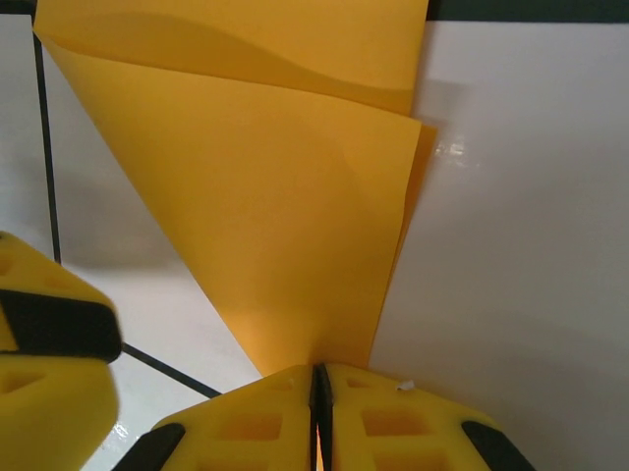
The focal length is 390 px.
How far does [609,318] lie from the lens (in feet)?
0.206

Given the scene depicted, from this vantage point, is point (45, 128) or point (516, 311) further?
point (45, 128)

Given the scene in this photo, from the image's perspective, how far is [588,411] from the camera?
0.067 meters

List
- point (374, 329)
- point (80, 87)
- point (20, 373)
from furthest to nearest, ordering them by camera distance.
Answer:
point (80, 87) > point (374, 329) > point (20, 373)

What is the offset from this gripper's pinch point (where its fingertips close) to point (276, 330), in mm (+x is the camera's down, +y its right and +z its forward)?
(-12, -11, 1)

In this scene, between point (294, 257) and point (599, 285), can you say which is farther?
point (294, 257)

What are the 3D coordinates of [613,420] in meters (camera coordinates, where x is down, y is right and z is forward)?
(0.031, 0.051, 0.066)

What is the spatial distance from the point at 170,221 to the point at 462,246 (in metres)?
0.073

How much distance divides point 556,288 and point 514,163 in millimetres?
23

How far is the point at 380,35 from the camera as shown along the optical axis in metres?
0.068

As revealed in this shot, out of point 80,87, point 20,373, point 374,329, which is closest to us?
point 20,373

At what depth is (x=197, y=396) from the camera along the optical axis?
0.383 feet

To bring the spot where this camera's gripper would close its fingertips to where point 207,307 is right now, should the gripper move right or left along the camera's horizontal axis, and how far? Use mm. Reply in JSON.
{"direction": "left", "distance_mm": 31}

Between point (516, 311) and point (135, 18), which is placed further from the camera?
point (135, 18)

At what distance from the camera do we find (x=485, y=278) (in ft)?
0.231

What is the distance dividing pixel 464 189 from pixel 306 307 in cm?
4.2

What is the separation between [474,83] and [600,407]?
0.196ft

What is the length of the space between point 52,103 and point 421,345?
12.5 centimetres

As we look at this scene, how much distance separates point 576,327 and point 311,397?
0.048 m

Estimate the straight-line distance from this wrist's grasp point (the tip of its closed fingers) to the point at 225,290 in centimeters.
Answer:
3.3

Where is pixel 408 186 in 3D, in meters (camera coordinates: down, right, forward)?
(-0.010, 0.018, 0.073)

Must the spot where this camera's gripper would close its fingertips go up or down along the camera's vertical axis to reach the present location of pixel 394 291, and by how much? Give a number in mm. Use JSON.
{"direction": "up", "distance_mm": 24}

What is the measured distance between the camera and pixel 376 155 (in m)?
0.072

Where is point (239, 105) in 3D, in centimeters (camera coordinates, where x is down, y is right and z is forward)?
(-2.9, -1.6, 8.3)

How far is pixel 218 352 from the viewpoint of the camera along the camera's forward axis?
0.354 ft

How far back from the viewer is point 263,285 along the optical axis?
9.2 cm

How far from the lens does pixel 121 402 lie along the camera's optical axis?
137mm
